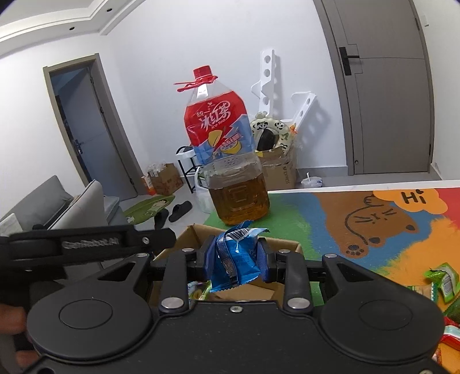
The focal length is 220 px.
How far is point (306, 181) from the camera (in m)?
1.733
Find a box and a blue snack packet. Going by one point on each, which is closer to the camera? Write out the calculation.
Box: at (166, 181), depth ≈ 244.6 cm
Blue snack packet: at (235, 265), depth ≈ 12.2 cm
Compare the depths: 12.2 < 244.6
Closer: blue snack packet
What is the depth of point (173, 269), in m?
0.079
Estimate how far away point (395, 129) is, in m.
1.366
